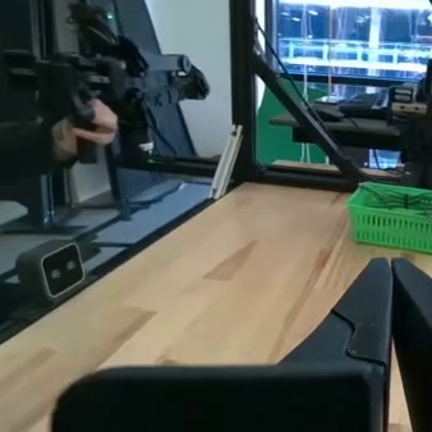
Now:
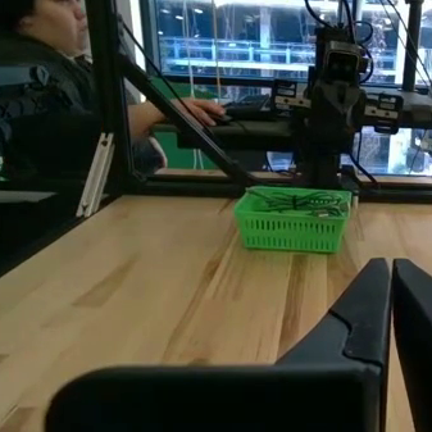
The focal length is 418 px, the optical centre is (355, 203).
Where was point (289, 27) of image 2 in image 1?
[398, 27]
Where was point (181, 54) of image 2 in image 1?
[295, 53]
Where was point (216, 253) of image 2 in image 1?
[327, 243]
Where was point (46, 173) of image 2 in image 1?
[184, 158]
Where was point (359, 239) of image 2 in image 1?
out of view
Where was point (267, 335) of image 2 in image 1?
hidden
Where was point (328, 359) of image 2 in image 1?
on the gripper
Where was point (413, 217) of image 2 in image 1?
out of view
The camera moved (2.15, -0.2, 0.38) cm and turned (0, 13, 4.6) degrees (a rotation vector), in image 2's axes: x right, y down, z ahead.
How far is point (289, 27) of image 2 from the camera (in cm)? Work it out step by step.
Same point in image 1: (398, 27)
Lens distortion: small
With the camera's turn undone = (398, 27) rotated by (0, -13, -4.6) degrees = (288, 27)
Shift in x = 288 − 289 = -1 px, too small to triangulate
Depth by eye ≈ 338.4 cm
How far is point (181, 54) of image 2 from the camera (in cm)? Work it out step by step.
Same point in image 1: (295, 53)
Lens distortion: small
With the camera's turn undone = (295, 53) rotated by (0, -13, -4.6) degrees = (180, 53)
Shift in x = 180 − 181 = -1 px, too small to triangulate
Depth by eye ≈ 338.3 cm
